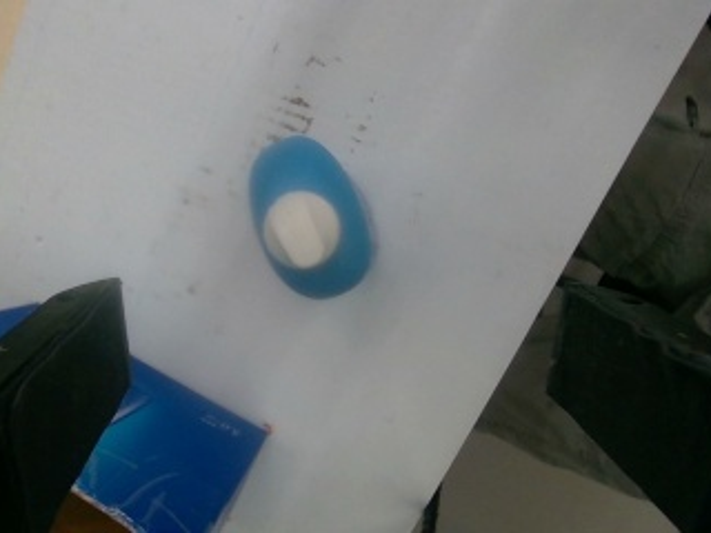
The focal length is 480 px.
Prompt: Left or right: which way does the box located at (158, 483) travel to reach the white cap located at (301, 225) in this shot? Answer in JSON.
Response: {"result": "right"}

Prompt: For the box located at (158, 483) to reach the white cap located at (301, 225), which vertical direction in the image does it need to move? Answer in JSON.
Response: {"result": "up"}

Prompt: Does the white cap located at (301, 225) measure over 0.02 meters across? Answer in JSON.
Response: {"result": true}

Prompt: Which way, closer to the camera or farther from it, must the white cap located at (301, 225) be carried to arrive at the box located at (158, 483)? Answer in JSON.
Response: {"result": "farther"}

